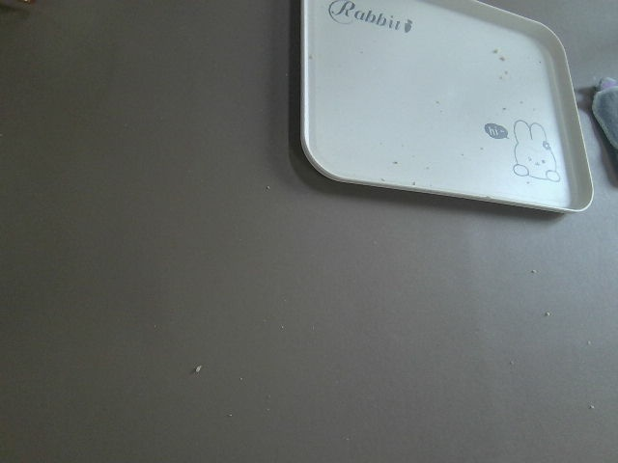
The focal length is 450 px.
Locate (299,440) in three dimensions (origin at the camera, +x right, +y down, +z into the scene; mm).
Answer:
(-6, 134, 292)

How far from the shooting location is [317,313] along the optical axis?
0.320m

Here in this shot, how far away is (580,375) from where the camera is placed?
1.278 feet

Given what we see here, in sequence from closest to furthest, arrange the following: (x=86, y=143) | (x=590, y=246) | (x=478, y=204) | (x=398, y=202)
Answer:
(x=86, y=143) → (x=398, y=202) → (x=478, y=204) → (x=590, y=246)

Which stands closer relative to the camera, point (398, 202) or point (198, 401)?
point (198, 401)

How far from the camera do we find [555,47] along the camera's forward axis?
0.498 metres

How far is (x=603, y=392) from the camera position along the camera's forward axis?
1.293 ft

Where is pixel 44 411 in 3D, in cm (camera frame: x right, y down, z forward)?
(-14.7, 9.8, 24.8)

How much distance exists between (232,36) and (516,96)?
29.0cm

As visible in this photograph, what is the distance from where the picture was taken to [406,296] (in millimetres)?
350

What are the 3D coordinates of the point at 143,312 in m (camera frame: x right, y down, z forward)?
(-0.104, 0.049, 0.280)

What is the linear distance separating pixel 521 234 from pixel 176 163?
30.7 cm

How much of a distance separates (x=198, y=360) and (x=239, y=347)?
2.7 centimetres

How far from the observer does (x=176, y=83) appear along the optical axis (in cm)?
33.1

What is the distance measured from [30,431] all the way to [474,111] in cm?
42.7

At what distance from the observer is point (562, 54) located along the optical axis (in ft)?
1.627

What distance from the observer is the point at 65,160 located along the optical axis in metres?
0.289

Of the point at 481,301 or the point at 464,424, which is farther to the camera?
the point at 481,301

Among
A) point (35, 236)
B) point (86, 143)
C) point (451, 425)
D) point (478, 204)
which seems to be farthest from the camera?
point (478, 204)

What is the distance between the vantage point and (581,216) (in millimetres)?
446

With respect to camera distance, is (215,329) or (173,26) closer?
(215,329)

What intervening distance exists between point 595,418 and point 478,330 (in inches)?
5.32

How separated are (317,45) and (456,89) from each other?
14.3 cm
